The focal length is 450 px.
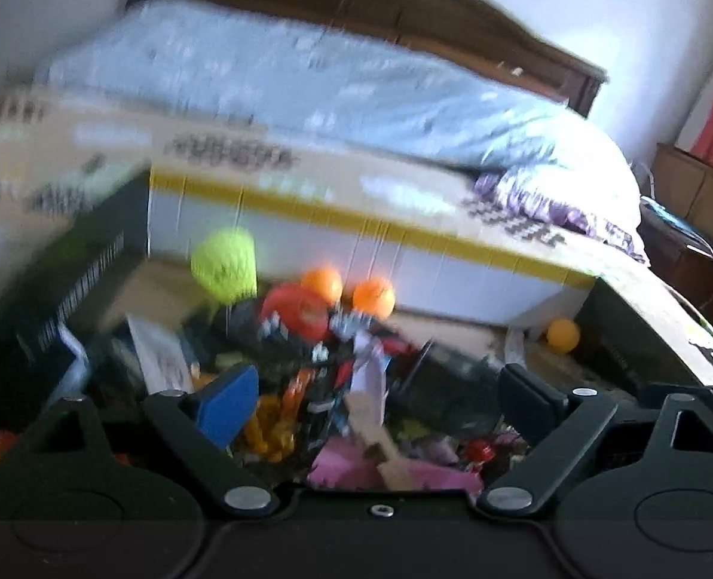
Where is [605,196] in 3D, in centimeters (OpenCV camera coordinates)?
(69.9, -25.3, 109.3)

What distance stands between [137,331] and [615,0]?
2.228m

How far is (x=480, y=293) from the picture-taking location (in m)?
0.460

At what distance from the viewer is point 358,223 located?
16.29 inches

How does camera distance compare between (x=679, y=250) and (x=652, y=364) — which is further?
(x=679, y=250)

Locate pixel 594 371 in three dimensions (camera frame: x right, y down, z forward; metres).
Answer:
(0.261, 0.094, 0.436)

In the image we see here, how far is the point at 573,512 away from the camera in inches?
2.14

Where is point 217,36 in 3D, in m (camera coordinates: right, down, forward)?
(-0.462, -0.805, 1.218)

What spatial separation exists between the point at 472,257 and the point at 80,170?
583mm

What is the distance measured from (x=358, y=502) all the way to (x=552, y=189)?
1105mm

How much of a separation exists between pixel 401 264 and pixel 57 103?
3.182 feet

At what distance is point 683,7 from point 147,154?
238.6 cm

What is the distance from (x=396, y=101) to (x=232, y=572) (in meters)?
1.232

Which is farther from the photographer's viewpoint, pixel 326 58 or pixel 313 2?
pixel 313 2

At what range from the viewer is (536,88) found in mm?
1656

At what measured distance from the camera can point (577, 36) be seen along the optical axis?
1.562 meters

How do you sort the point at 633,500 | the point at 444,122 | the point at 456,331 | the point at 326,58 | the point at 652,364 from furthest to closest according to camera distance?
the point at 326,58, the point at 444,122, the point at 456,331, the point at 652,364, the point at 633,500

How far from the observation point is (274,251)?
41.4 cm

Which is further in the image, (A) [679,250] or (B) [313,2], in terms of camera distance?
(B) [313,2]

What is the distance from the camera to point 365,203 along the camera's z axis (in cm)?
73.9

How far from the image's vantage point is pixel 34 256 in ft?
0.674

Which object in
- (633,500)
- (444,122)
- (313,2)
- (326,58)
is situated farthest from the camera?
(313,2)

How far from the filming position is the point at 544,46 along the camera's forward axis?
1.564 m
